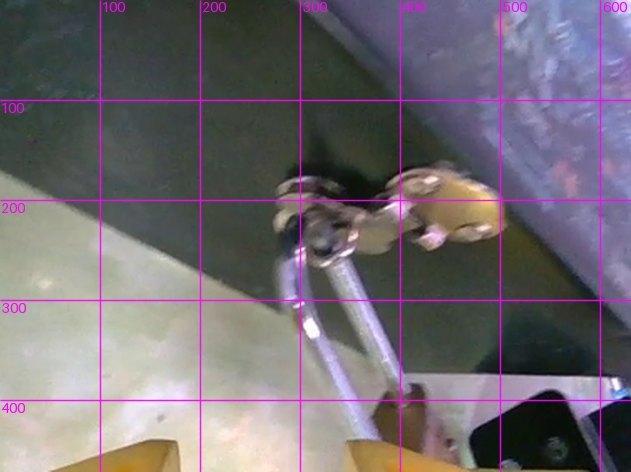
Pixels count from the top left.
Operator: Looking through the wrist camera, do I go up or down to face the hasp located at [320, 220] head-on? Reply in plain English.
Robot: Shift up.
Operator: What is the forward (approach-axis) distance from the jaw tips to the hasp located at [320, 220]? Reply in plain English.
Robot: 0.8 inches or so.
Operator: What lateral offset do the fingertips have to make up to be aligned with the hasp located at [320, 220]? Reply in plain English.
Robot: Probably 0.3 inches to the right.
